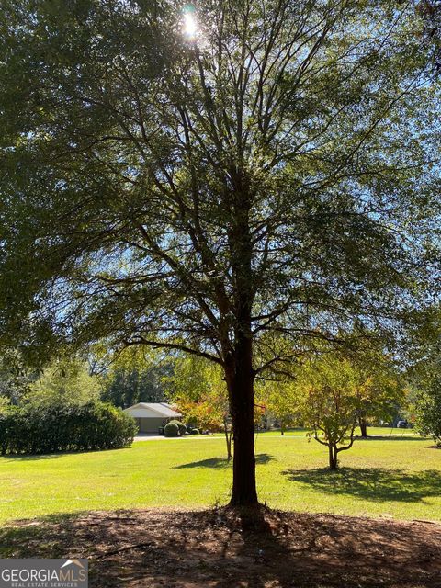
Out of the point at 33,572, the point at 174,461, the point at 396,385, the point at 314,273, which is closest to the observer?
the point at 33,572

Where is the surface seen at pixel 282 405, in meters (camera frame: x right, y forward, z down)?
(2.23, 16.58, 4.02)

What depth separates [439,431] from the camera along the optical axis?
1902 centimetres

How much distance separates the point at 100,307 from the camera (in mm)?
7414

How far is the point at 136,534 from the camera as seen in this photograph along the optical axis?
726cm

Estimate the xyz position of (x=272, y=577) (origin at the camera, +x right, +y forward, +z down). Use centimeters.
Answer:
(59, 520, 320)

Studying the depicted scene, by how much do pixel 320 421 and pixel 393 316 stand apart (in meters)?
12.1

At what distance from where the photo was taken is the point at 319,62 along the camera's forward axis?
8.78 m

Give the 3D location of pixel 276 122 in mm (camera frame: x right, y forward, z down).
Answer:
(1027, 8508, -3166)

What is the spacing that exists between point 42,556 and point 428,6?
7.62 m

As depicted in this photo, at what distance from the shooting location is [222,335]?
711 cm

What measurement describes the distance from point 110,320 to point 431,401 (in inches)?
597

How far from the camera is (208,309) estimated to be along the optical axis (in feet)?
24.1

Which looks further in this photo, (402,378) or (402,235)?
(402,378)

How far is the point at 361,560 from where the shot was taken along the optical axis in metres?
5.96

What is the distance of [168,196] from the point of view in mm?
7316

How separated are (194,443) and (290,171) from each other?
31.0m

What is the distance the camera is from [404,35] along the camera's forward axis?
7227 millimetres

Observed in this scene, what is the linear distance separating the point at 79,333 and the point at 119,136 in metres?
3.17

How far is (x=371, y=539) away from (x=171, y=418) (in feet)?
179

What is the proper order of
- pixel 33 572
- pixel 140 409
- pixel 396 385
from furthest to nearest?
pixel 140 409 > pixel 396 385 > pixel 33 572

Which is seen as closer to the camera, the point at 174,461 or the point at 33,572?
the point at 33,572

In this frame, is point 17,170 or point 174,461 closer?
point 17,170
